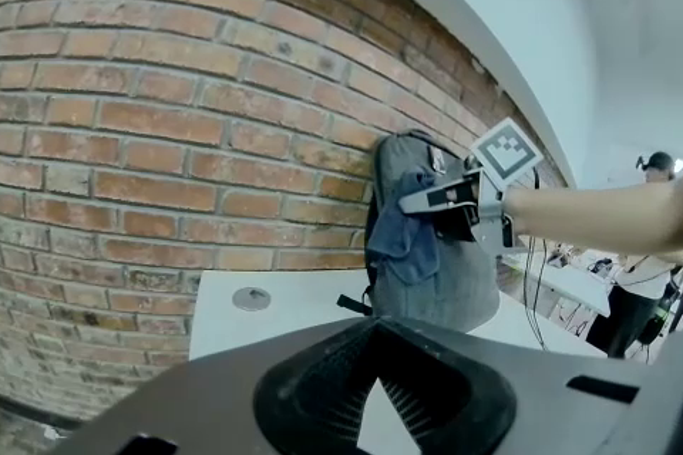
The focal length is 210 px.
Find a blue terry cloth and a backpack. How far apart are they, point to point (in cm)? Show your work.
Blue terry cloth: pixel (404, 243), depth: about 30.3 cm
Backpack: pixel (458, 299), depth: about 31.4 cm
Gap across the image: about 13.0 cm
Depth gap = 31.4 - 30.3 = 1.1 cm
Total distance = sqrt(gap across the image^2 + depth gap^2) = sqrt(13.0^2 + 1.1^2) = 13.0 cm
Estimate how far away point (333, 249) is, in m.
0.497
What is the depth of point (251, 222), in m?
0.380
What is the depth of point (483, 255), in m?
0.368
